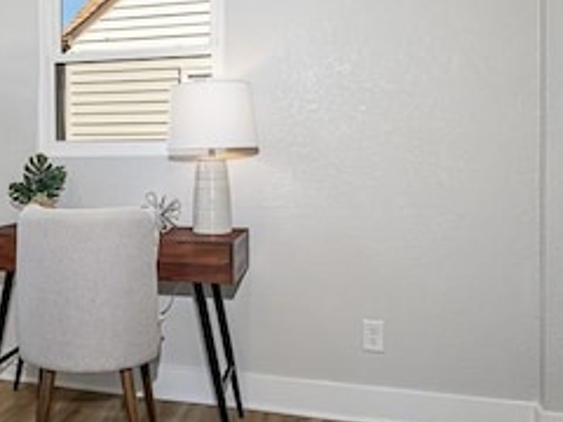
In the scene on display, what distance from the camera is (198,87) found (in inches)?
95.3

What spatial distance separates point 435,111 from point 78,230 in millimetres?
1633

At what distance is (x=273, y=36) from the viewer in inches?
109

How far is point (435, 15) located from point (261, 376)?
174 cm

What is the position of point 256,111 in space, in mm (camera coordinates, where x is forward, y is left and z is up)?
(2788, 141, 462)

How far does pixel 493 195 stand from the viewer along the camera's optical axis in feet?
9.13

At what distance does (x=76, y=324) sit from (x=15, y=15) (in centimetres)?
181

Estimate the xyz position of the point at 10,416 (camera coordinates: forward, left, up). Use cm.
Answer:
(251, 122, -92)

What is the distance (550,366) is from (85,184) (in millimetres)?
2104

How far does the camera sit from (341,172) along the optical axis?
9.17 ft

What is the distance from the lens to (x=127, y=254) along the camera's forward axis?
1.92 m

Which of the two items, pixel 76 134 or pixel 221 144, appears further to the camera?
pixel 76 134

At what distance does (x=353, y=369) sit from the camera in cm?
285

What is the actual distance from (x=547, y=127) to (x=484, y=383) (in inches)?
42.0

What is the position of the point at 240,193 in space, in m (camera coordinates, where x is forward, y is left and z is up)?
(2.81, 0.22, 0.09)

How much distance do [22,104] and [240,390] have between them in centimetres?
176

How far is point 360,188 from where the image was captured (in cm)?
279

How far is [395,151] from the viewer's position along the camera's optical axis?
2779 millimetres

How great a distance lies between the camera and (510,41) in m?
2.73
